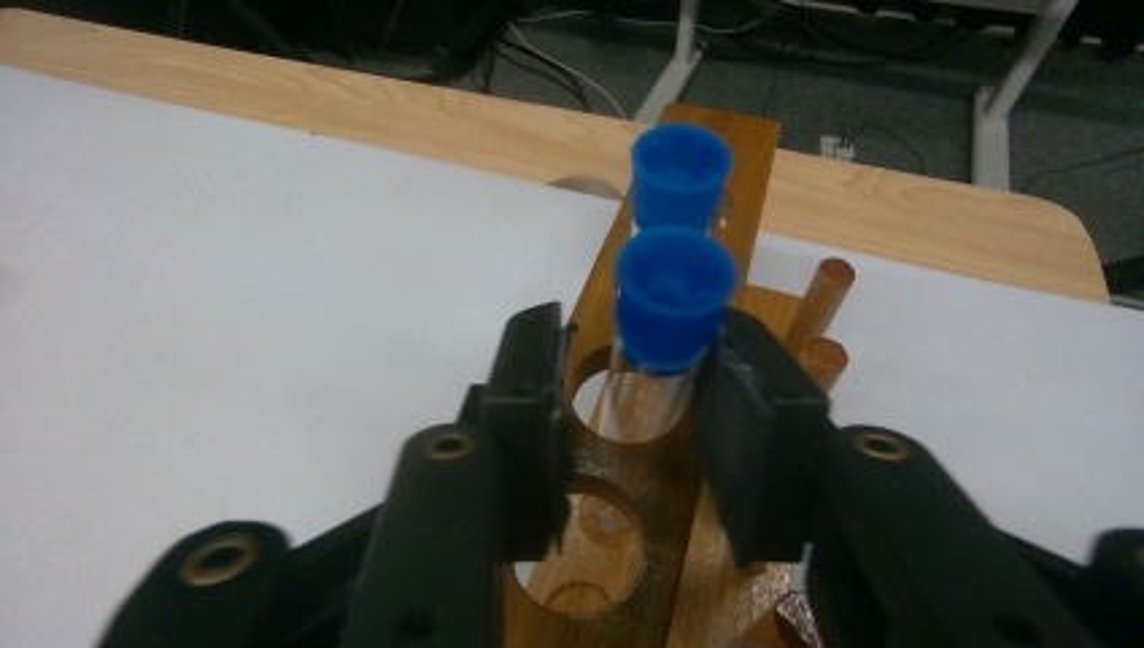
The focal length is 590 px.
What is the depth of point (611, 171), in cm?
33.2
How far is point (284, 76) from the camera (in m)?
0.407
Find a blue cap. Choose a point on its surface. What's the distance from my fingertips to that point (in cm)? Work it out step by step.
Where the fingertips would meet: pixel (617, 357), depth: about 11.2 cm
Blue cap: pixel (678, 263), depth: about 6.9 cm
Ahead = object depth - fingertip depth = 6.9 - 11.2 = -4.3 cm
Right of the fingertips: about 0.4 cm
Down from the fingertips: about -1.4 cm
Distance = sqrt(ahead^2 + right^2 + down^2) = sqrt((-4.3)^2 + 0.4^2 + (-1.4)^2) = 4.5 cm
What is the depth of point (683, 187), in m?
0.080
